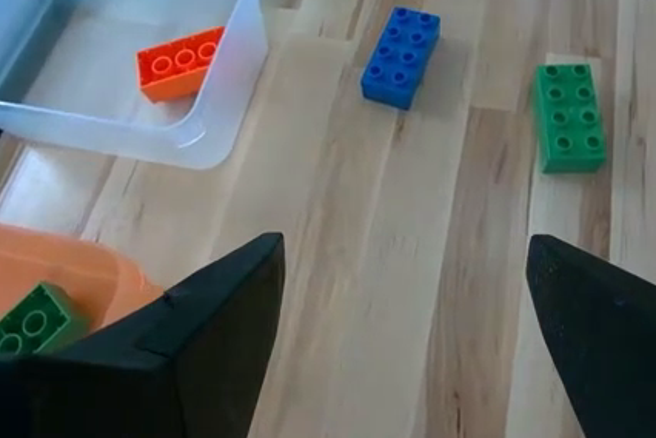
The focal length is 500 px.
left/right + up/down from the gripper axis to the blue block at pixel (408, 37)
right by 1.3 centimetres; up by 2.8 centimetres
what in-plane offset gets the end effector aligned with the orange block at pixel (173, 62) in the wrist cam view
left by 14.2 centimetres; up by 1.2 centimetres
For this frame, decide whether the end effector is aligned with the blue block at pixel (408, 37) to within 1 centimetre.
nope
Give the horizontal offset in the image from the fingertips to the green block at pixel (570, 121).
right by 10.2 centimetres
